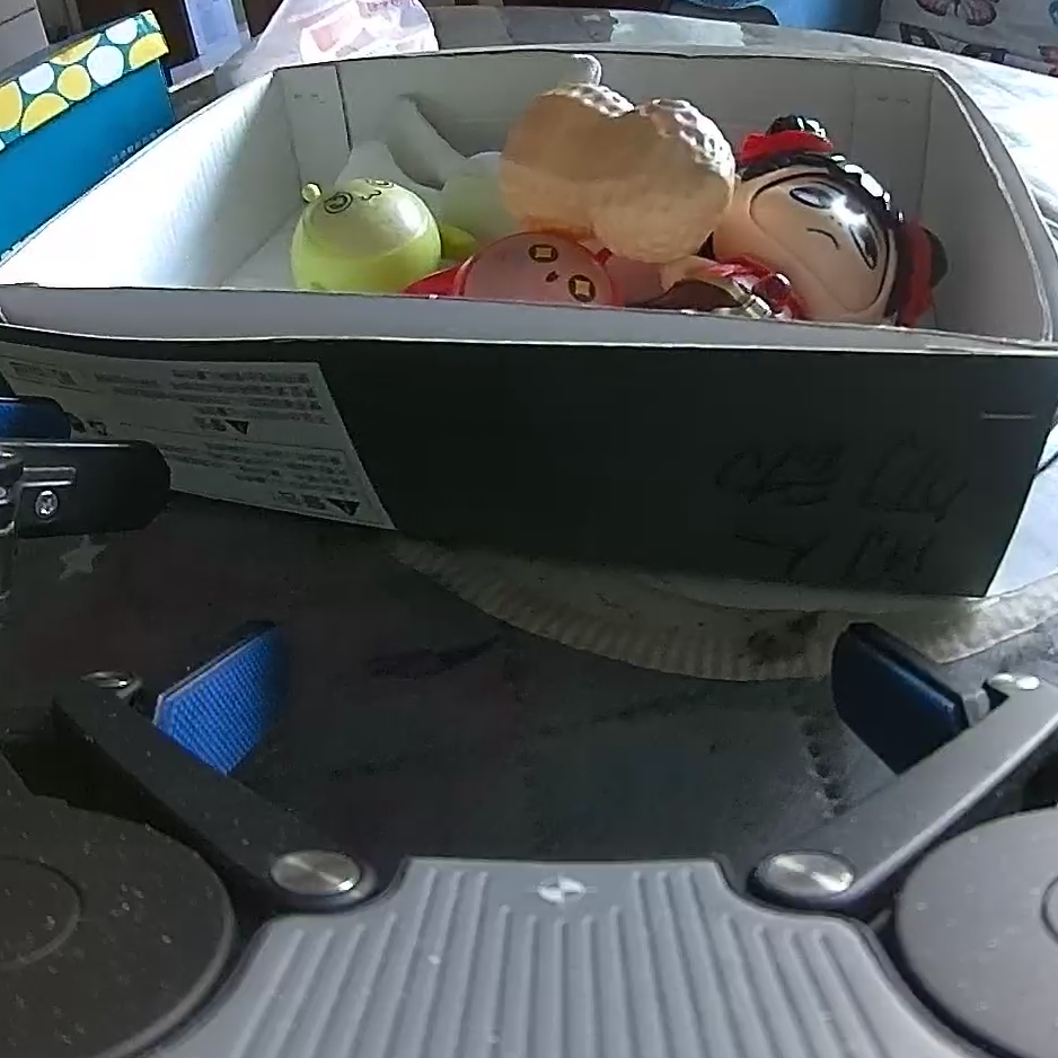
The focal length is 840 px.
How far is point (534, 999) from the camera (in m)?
0.04
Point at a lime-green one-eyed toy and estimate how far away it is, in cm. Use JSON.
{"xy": [364, 238], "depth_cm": 24.5}
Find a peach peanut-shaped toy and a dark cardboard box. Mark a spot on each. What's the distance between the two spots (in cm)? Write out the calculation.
Peach peanut-shaped toy: at (618, 170), depth ~ 19.8 cm
Dark cardboard box: at (675, 458), depth ~ 16.4 cm
Difference in the image plane ~ 6.9 cm
Depth difference = 19.8 - 16.4 = 3.4 cm
Straight-line distance = sqrt(difference in the image plane**2 + depth difference**2) = sqrt(6.9**2 + 3.4**2) = 7.7 cm
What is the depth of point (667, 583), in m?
0.19
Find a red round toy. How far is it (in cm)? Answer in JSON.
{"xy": [545, 272], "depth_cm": 20.5}
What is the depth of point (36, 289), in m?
0.19
